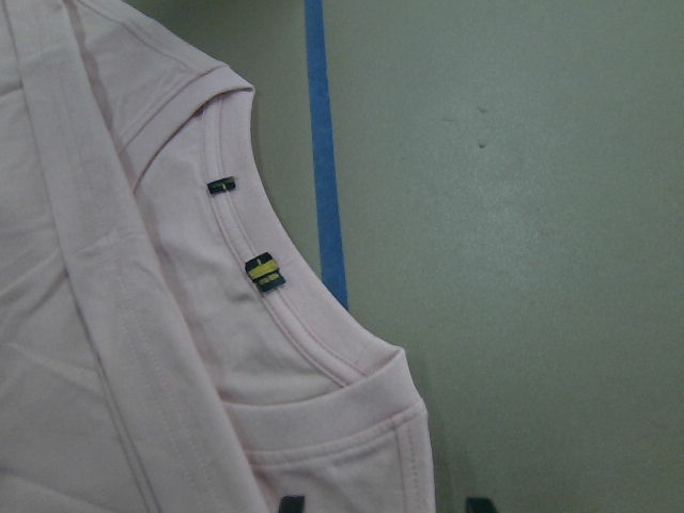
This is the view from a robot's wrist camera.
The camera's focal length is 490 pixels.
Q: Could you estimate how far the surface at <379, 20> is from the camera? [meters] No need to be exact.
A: The distance between the lens and the surface at <379, 20> is 0.27 meters.
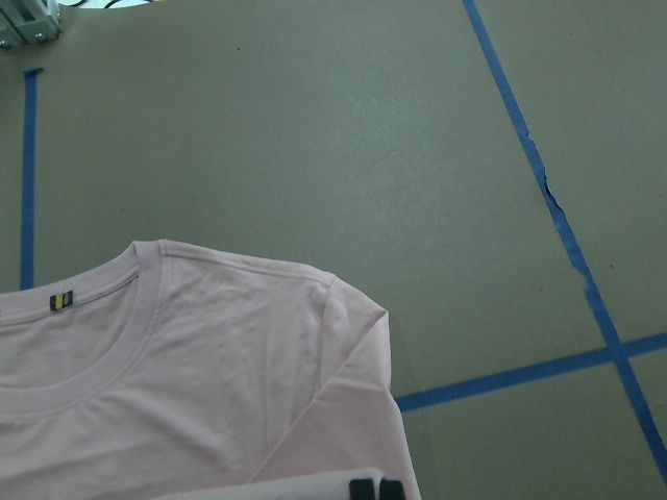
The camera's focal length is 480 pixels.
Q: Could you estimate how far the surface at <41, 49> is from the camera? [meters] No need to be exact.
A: The distance between the lens and the surface at <41, 49> is 0.44 meters.
